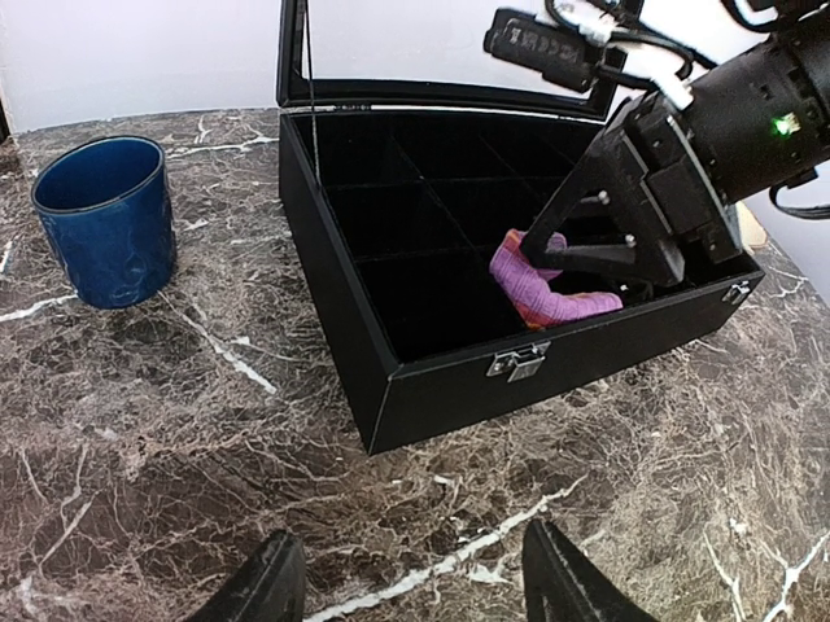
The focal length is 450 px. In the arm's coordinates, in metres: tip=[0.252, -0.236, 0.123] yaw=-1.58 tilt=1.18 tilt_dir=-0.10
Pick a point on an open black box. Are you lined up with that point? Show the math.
Open black box: pixel (335, 267)
Going straight down, the gripper lands at: (362, 598)
Offset right in the picture ≈ -0.027 m
Offset up in the picture ≈ 0.141 m
Picture right, in the arm's axes = (cos(yaw), sin(yaw)) = (cos(-1.58), sin(-1.58)) = (-0.009, -1.000)
Picture up, in the arm's axes = (-sin(yaw), cos(yaw)) = (1.000, -0.009)
Move = offset right * picture right + offset up * picture up = -0.027 * (-0.009, -1.000) + 0.141 * (1.000, -0.009) = (0.141, 0.026) m
New position = tip + move = (0.252, -0.236) + (0.141, 0.026) = (0.393, -0.210) m
Distance to move = sqrt(0.141^2 + 0.026^2) = 0.143 m
Lined up (within 0.02 m)? 0.143 >= 0.02, so no
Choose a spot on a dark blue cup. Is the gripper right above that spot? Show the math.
Dark blue cup: pixel (103, 219)
Going straight down, the gripper lands at: (362, 598)
Offset right in the picture ≈ -0.159 m
Offset up in the picture ≈ 0.150 m
Picture right, in the arm's axes = (cos(yaw), sin(yaw)) = (cos(-1.58), sin(-1.58)) = (-0.009, -1.000)
Picture up, in the arm's axes = (-sin(yaw), cos(yaw)) = (1.000, -0.009)
Move = offset right * picture right + offset up * picture up = -0.159 * (-0.009, -1.000) + 0.150 * (1.000, -0.009) = (0.151, 0.158) m
New position = tip + move = (0.252, -0.236) + (0.151, 0.158) = (0.403, -0.078) m
Distance to move = sqrt(0.151^2 + 0.158^2) = 0.219 m
Lined up (within 0.02 m)? 0.219 >= 0.02, so no
